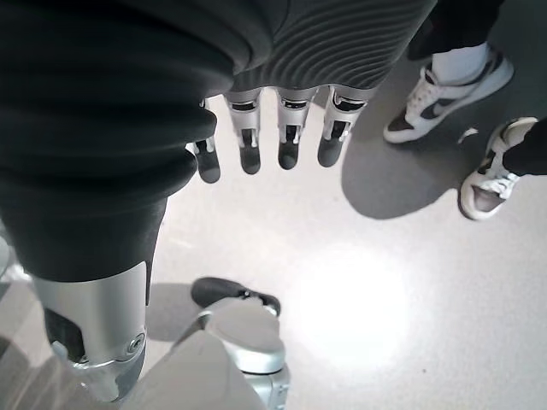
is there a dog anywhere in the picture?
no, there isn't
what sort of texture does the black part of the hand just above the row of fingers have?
curved ridges
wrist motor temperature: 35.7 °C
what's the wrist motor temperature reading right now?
35.7 °C
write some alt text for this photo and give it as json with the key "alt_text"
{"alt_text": "view down past a black and silver robot hand to a pale floor, with a person's sneakers at the upper right"}
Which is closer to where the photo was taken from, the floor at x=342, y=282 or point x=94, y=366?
point x=94, y=366
